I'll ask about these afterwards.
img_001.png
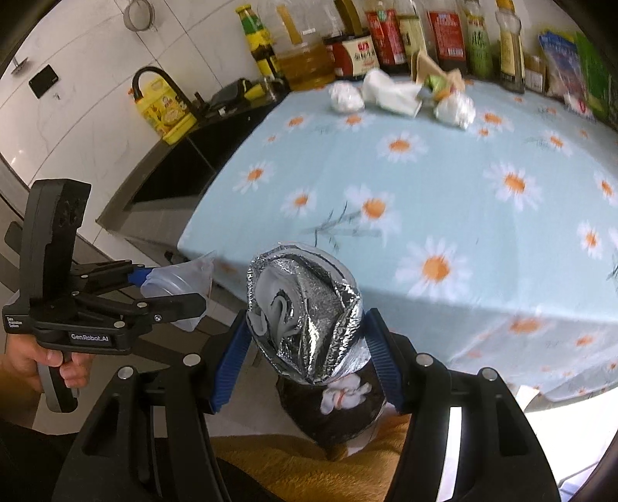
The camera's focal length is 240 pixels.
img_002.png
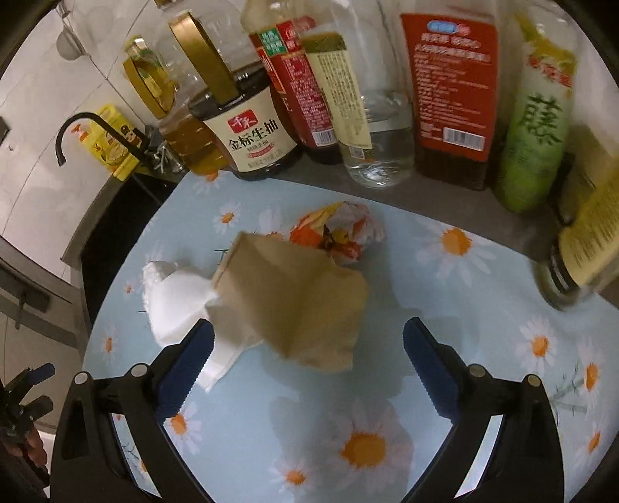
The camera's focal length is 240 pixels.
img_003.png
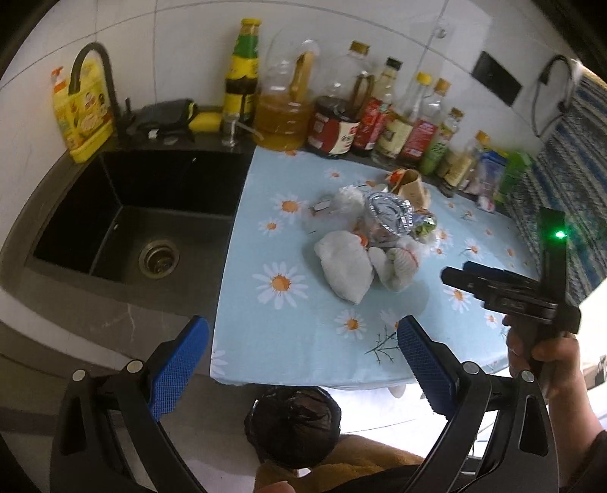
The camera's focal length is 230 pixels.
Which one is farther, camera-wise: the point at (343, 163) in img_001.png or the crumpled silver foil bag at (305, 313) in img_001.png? The point at (343, 163) in img_001.png
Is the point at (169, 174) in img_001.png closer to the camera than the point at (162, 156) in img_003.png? No
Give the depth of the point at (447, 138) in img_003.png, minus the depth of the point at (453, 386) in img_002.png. 37.8cm
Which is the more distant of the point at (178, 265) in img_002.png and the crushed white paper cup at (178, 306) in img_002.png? The point at (178, 265) in img_002.png
